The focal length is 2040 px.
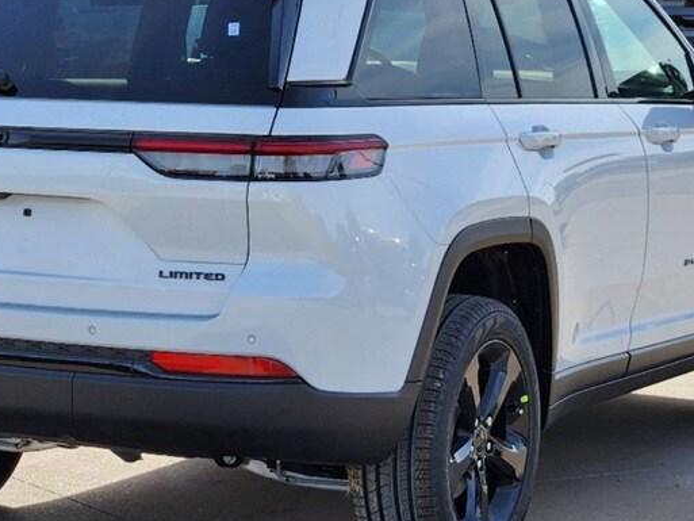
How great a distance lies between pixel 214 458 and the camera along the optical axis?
505cm

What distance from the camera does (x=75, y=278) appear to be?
4.96m

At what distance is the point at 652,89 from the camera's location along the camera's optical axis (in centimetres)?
667

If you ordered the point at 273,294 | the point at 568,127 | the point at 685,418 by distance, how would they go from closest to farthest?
the point at 273,294, the point at 568,127, the point at 685,418

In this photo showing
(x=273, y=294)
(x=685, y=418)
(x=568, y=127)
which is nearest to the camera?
(x=273, y=294)

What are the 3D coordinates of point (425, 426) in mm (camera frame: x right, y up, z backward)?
(197, -419, -5165)

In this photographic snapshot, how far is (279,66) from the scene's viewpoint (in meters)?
4.92

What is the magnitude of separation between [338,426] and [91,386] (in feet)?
1.98

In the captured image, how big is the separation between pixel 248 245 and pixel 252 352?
0.83 feet

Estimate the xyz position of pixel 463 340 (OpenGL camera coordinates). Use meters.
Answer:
(0.30, -0.20, -5.26)

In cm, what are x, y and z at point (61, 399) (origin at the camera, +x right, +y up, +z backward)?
(-69, -34, -496)

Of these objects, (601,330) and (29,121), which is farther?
(601,330)

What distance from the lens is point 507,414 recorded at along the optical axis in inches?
224

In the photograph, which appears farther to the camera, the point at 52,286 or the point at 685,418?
the point at 685,418

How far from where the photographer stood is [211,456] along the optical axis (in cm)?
499

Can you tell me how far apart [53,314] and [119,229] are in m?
0.27

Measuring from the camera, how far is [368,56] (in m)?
5.15

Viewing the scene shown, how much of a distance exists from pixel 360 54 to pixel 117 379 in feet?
3.32

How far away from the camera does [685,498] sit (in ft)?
21.6

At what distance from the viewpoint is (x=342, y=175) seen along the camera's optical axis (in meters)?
4.88

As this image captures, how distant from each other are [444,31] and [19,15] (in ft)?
3.83

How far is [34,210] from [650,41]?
2.61 metres

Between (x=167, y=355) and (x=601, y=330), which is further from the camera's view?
(x=601, y=330)
